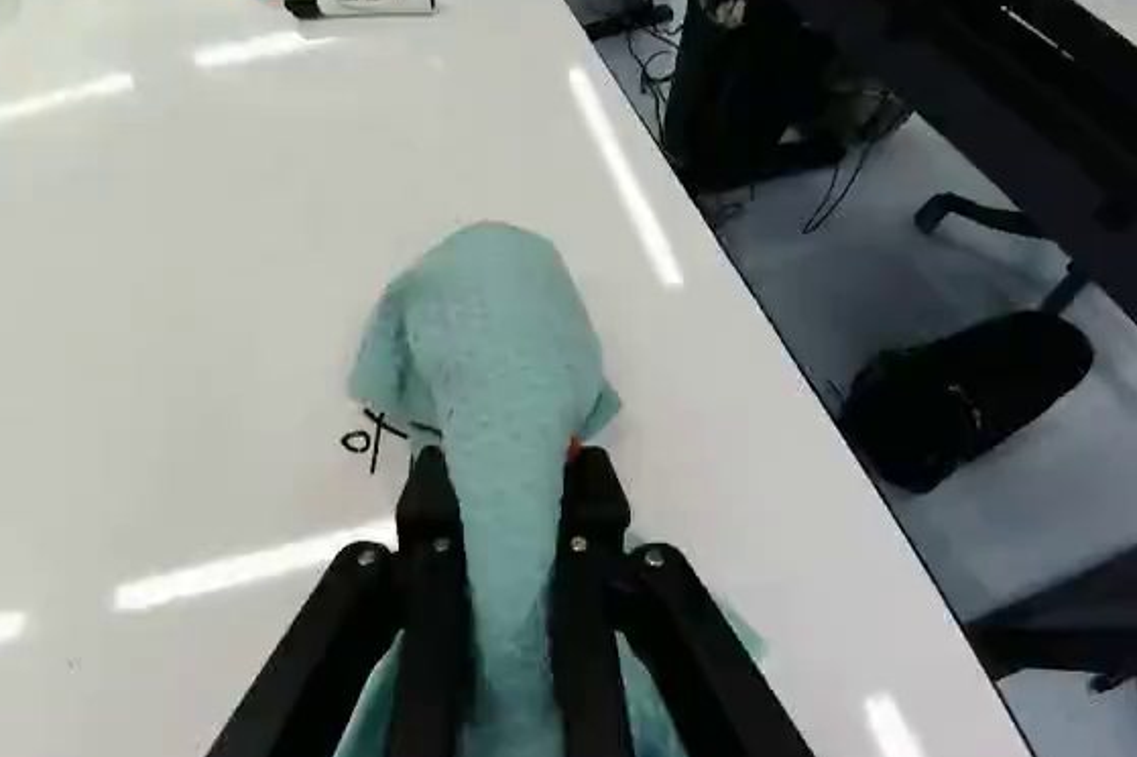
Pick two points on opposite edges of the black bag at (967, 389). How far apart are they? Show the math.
True size ≈ 19.3 cm
Opposite edges: (936, 343), (1002, 441)
Apparent size = sqrt((1002 - 936)^2 + (441 - 343)^2) = 118 px
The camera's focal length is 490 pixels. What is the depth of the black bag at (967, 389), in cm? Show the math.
Depth = focal length * true size / apparent size = 490 * 19.3 / 118 = 80.1 cm
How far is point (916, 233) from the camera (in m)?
1.214
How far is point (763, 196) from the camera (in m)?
1.297
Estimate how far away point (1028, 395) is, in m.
0.790
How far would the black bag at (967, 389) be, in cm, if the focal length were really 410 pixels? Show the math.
Depth = focal length * true size / apparent size = 410 * 19.3 / 118 = 67.1 cm
